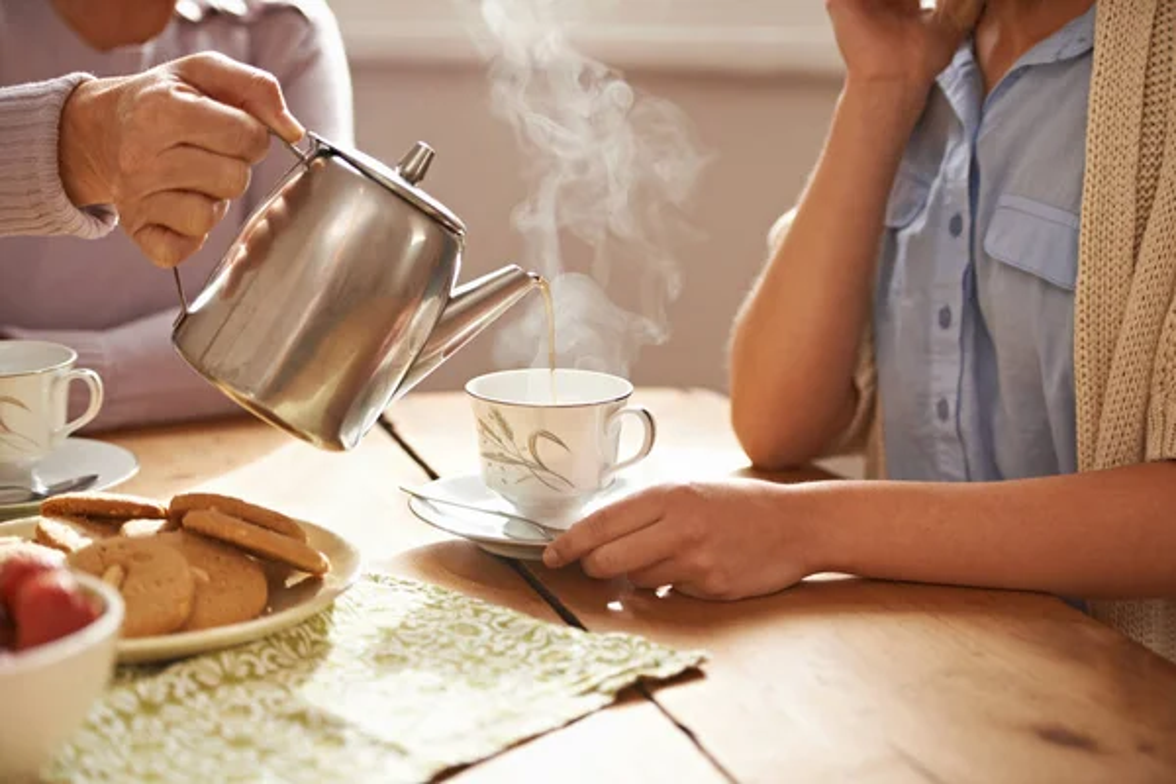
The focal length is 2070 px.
length of the biscuit seen at (257, 539) = 7.1 centimetres
depth to the blue denim shirt = 126.7 centimetres
the stainless steel teapot distance to camera = 97.6 centimetres
